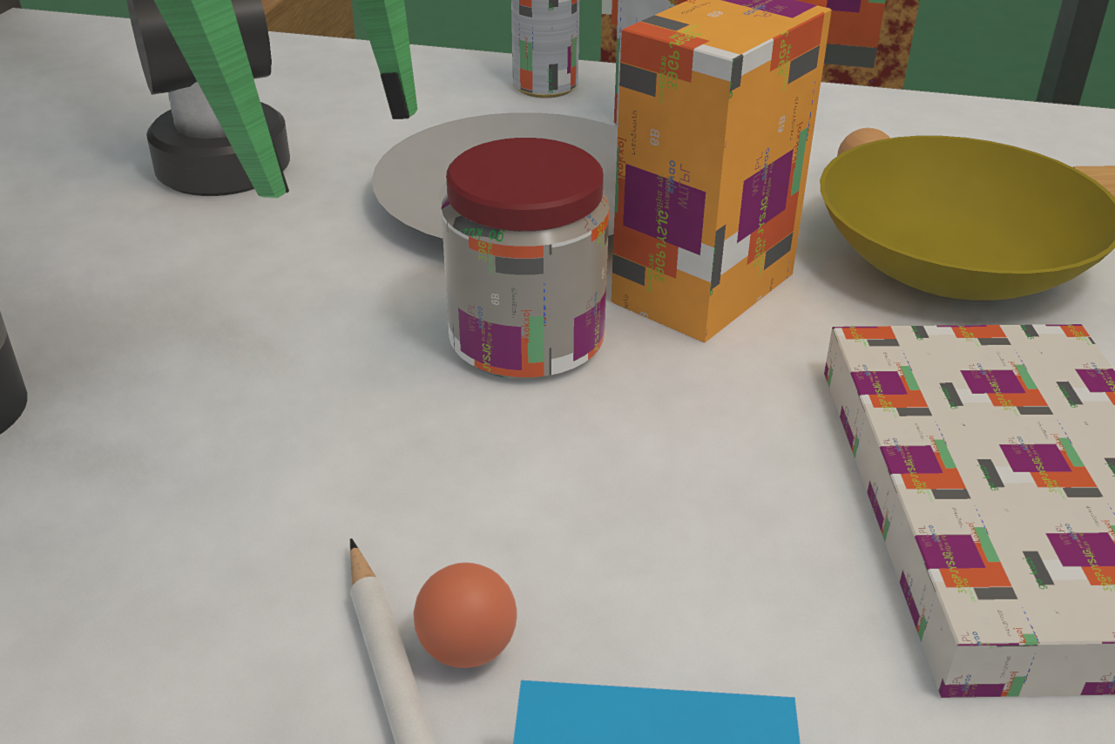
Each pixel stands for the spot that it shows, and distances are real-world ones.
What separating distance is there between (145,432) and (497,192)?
0.700ft

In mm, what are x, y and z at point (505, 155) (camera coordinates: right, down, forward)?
(-27, -112, 593)

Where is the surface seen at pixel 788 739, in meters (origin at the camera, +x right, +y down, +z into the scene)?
(0.077, 0.123, 0.383)

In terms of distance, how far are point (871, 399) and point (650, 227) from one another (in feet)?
0.51

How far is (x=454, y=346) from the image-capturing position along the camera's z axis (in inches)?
24.47

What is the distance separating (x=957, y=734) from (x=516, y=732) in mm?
171

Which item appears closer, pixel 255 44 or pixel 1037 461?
pixel 1037 461

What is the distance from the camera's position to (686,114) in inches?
22.65

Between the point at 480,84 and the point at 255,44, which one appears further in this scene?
the point at 480,84

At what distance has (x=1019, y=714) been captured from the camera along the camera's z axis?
0.44 metres

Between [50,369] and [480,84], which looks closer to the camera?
[50,369]

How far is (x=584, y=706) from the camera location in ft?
1.29

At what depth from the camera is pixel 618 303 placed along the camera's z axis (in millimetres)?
669

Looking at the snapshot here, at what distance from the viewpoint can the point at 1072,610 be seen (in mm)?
440

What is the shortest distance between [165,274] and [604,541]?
1.132 ft

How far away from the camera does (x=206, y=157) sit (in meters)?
0.76

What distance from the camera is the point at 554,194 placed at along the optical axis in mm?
558

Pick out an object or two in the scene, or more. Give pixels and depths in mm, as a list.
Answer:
- box (713, 157): 577 mm
